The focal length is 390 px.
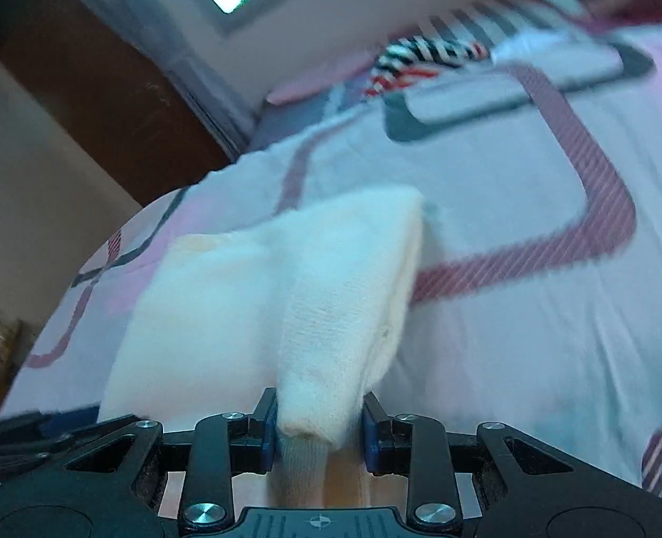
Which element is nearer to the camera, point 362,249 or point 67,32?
point 362,249

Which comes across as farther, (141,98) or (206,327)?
(141,98)

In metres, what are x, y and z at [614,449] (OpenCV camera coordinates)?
(0.089, 0.052, 0.089)

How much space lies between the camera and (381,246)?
0.151 m

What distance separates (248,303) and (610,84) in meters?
0.271

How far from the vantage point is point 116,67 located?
5.337 feet

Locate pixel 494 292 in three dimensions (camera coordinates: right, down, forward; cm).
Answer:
(6.7, 0.9, 15.3)

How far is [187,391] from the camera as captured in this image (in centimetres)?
15.9

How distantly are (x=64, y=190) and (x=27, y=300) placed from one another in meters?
0.686

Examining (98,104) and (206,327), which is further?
(98,104)

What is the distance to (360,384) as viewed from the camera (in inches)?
4.65

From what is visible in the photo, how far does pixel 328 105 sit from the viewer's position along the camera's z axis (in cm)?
126.6

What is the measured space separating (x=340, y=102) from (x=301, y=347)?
1.231 metres

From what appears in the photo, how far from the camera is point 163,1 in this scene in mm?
1443

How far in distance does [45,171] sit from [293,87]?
1526mm

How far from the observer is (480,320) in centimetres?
14.7

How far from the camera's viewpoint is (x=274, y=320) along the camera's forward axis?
0.537 feet

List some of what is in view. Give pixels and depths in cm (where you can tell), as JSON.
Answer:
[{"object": "cream knitted cloth", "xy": [299, 299]}, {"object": "pink patterned bed", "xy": [557, 235], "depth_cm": 15.3}]
